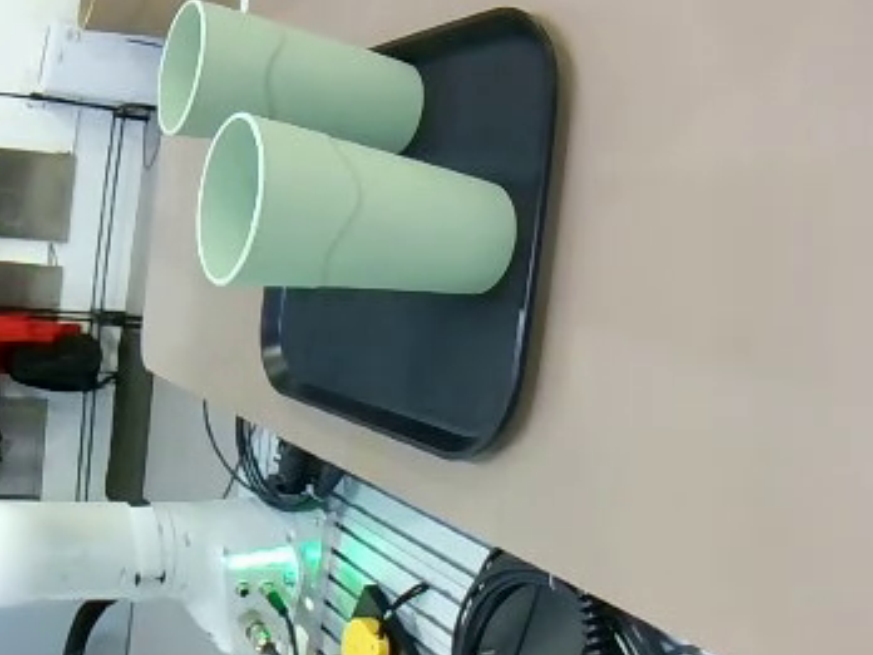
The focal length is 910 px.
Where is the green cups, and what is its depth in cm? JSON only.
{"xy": [362, 212], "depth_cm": 43.5}
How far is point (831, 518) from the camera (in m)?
0.310
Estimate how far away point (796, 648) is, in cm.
32.1
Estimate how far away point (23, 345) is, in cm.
402.2
